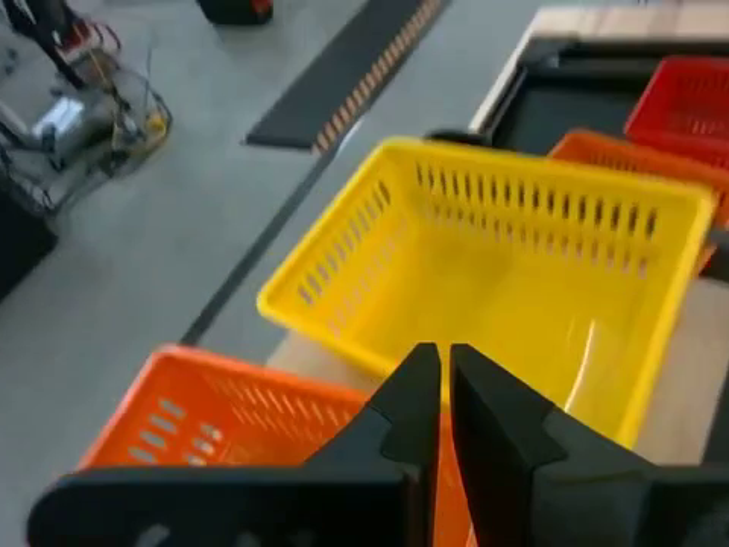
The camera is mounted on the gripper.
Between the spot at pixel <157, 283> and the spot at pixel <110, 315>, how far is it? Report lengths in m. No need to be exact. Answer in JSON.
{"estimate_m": 0.2}
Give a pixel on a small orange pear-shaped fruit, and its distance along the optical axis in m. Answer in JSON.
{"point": null, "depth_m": null}
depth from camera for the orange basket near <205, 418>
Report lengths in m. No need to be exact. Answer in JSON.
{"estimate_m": 0.2}
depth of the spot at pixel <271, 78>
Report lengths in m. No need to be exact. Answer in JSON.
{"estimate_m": 2.7}
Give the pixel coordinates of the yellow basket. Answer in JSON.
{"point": [517, 289]}
